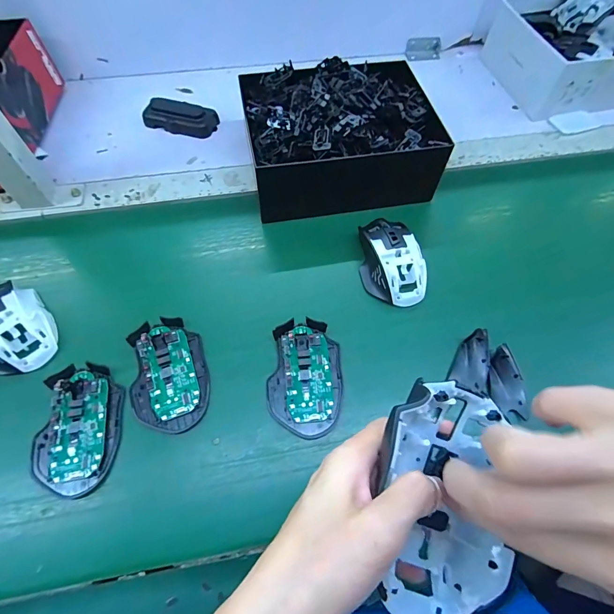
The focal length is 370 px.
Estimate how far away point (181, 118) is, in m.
0.54
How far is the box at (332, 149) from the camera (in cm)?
48.4
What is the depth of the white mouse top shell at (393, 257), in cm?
43.0
